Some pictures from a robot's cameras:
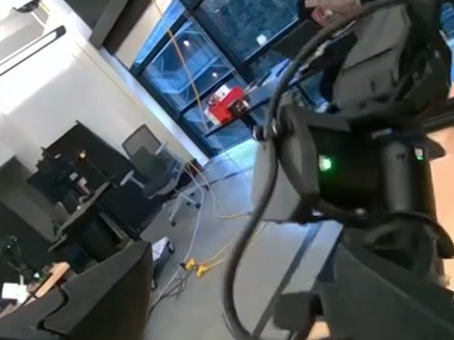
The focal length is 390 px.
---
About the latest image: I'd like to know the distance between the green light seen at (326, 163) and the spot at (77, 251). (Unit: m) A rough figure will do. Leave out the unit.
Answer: 3.7
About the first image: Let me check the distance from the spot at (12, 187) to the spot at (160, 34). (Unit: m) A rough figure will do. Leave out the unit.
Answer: 2.4
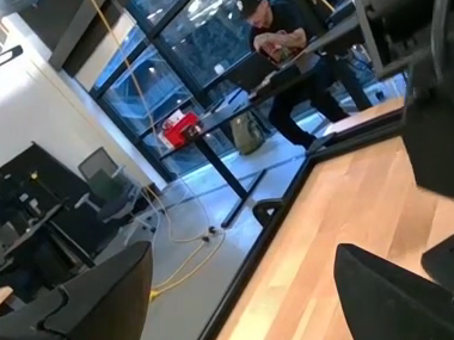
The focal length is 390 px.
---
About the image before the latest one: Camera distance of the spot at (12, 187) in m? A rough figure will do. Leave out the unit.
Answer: 4.0
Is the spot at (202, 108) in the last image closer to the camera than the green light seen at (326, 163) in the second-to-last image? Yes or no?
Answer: No
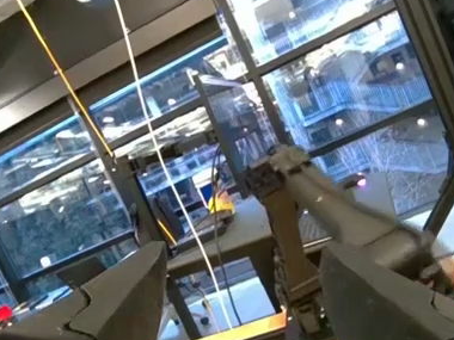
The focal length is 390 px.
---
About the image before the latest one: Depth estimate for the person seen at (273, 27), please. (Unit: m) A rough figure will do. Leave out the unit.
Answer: 2.8
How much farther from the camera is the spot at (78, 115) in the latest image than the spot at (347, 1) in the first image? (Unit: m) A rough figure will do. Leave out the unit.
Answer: 0.8
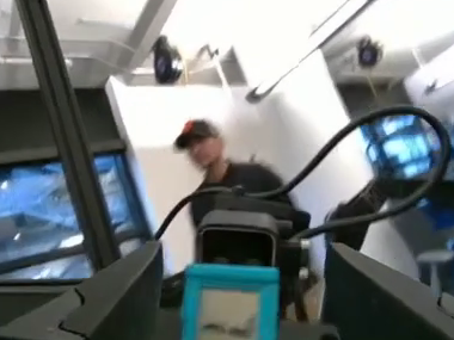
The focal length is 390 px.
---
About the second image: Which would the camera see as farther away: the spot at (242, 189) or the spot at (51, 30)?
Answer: spot at (51, 30)
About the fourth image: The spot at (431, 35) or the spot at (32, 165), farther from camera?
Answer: spot at (431, 35)
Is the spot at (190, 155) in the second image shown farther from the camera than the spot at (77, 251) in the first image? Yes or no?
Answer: Yes
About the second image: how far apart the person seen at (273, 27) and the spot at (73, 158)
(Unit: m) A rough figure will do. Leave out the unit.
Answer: 3.0
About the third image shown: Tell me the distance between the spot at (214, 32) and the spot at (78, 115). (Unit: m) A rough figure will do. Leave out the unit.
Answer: 1.4
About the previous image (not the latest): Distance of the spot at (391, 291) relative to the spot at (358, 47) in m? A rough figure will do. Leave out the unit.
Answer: 3.3
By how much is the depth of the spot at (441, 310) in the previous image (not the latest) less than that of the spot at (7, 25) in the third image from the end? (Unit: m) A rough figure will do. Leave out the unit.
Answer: 4.3
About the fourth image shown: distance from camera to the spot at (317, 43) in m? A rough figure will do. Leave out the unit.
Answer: 2.7
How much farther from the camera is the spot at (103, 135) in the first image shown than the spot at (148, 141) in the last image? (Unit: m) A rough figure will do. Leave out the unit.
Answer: 1.7
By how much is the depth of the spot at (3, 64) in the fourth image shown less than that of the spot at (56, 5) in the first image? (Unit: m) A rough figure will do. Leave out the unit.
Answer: 1.9
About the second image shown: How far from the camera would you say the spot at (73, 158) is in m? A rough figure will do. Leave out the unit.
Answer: 4.6
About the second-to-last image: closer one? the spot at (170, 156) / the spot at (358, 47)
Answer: spot at (170, 156)
